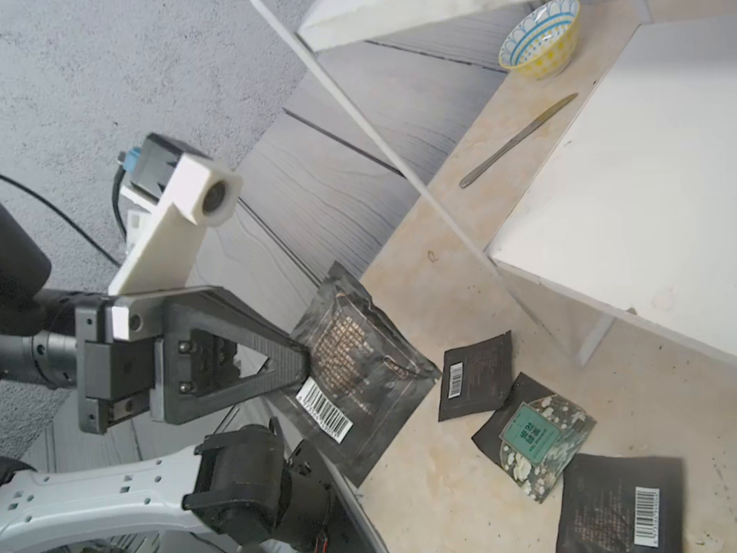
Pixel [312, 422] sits 26 cm from the camera.
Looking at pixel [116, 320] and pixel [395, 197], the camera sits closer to pixel [116, 320].
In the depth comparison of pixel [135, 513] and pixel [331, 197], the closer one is pixel [135, 513].
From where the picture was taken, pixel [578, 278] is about 25 cm away.
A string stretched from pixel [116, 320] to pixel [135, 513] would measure 26 cm.
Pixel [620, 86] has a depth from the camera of 30 cm.
